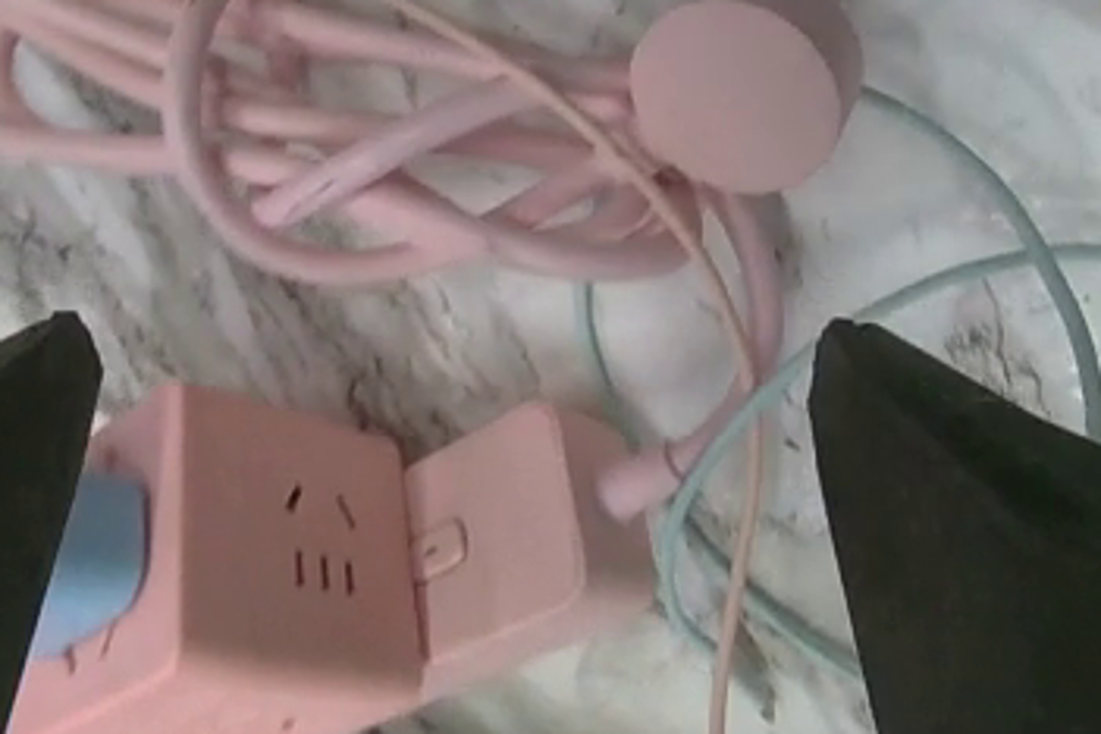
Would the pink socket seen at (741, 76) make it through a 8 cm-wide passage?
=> yes
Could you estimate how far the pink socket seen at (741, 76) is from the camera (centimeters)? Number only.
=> 19.7
